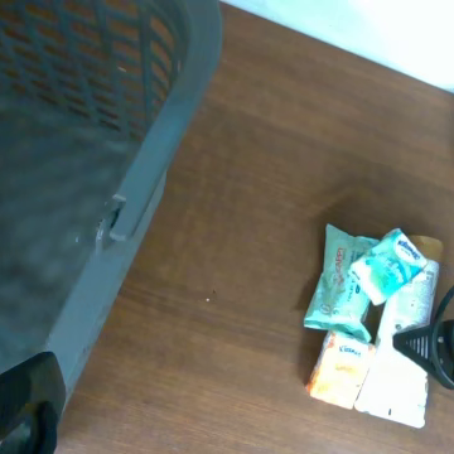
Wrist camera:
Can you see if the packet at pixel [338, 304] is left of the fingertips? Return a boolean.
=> False
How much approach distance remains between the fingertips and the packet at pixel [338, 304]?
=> 12.4 in.
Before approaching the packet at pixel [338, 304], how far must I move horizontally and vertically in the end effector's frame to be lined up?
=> Right by 3.2 in, then down by 8.5 in.
